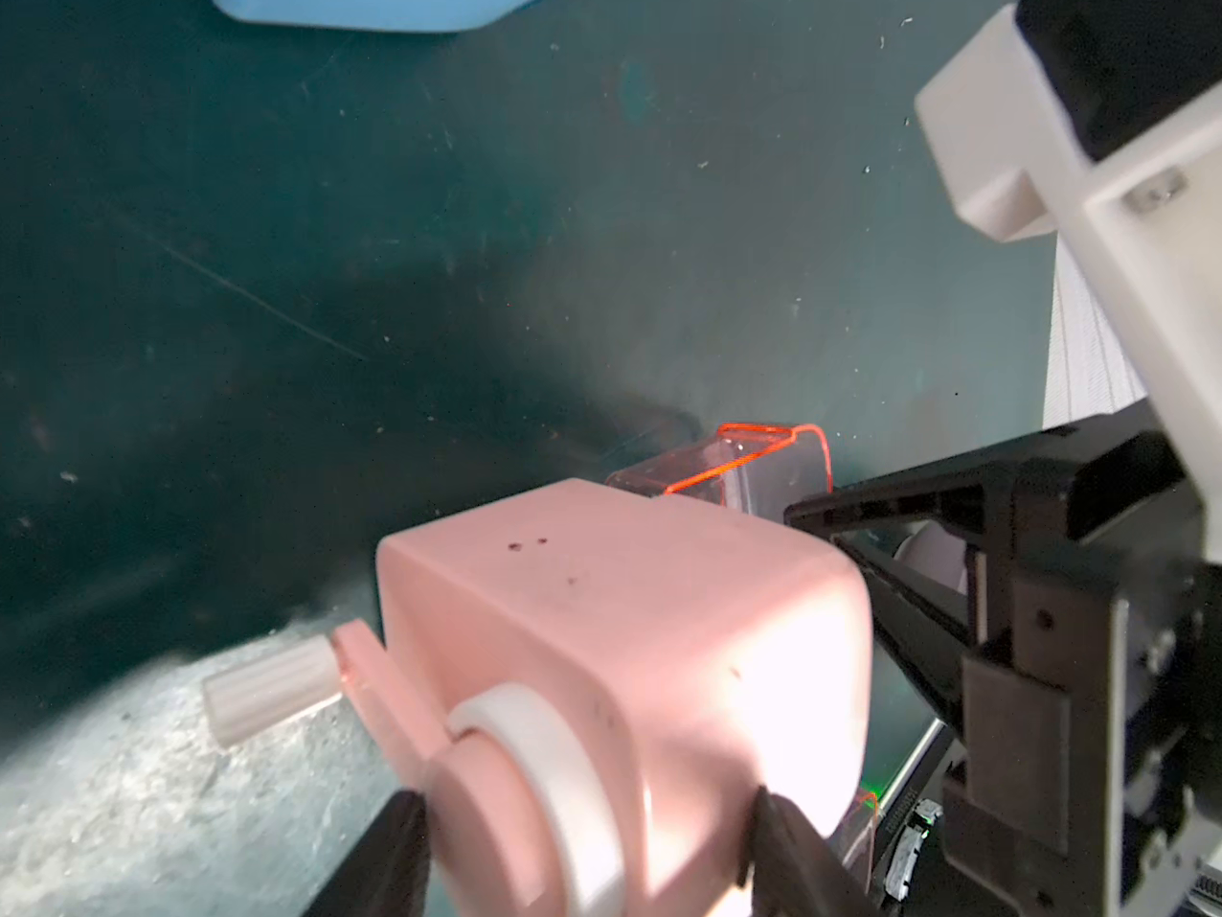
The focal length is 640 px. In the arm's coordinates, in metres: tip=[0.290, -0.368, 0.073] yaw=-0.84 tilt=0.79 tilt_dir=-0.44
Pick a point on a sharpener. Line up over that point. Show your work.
Sharpener: pixel (627, 667)
Where the gripper would land: (590, 836)
Error right in the image ≈ -0.001 m
Error up in the image ≈ 0.029 m
Image right, in the arm's axes = (cos(yaw), sin(yaw)) = (cos(-0.84), sin(-0.84)) = (0.667, -0.745)
Image up, in the arm's axes = (-sin(yaw), cos(yaw)) = (0.745, 0.667)
Move = error right * image right + error up * image up = -0.001 * (0.667, -0.745) + 0.029 * (0.745, 0.667) = (0.021, 0.020) m
New position = tip + move = (0.290, -0.368) + (0.021, 0.020) = (0.311, -0.348) m
Distance to move = sqrt(0.021^2 + 0.020^2) = 0.029 m
Lined up already (within 0.02 m)? 0.029 >= 0.02, so no
